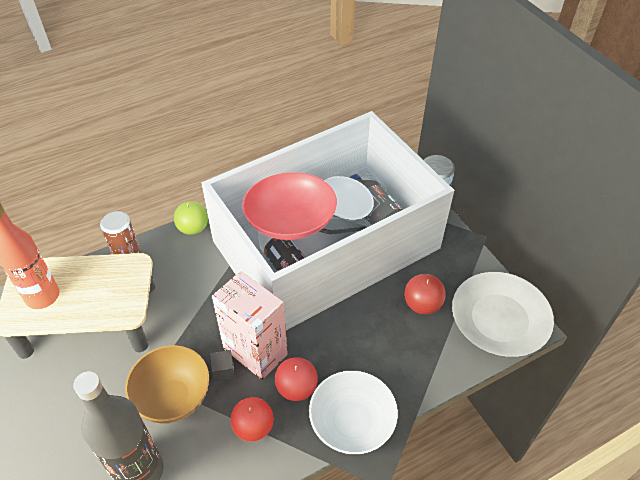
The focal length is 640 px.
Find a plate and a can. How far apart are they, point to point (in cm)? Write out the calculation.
Plate: at (503, 314), depth ≈ 119.4 cm
Can: at (119, 233), depth ≈ 115.4 cm
Gap across the image ≈ 71.7 cm
Depth gap = 119.4 - 115.4 = 4.0 cm
Distance = √(gap across the image² + depth gap²) = √(71.7² + 4.0²) = 71.8 cm
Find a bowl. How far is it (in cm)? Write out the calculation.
Location: (353, 412)
Edge pixels: (309, 412), (396, 412)
Apparent span = 396 - 309 = 87 px
Physical span ≈ 14.1 cm
Distance from the camera = focal length · physical span / apparent span = 640 · 14.1 / 87 = 103.7 cm
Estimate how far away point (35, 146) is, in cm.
256.6
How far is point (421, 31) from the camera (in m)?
3.086
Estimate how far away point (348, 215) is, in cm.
126.8
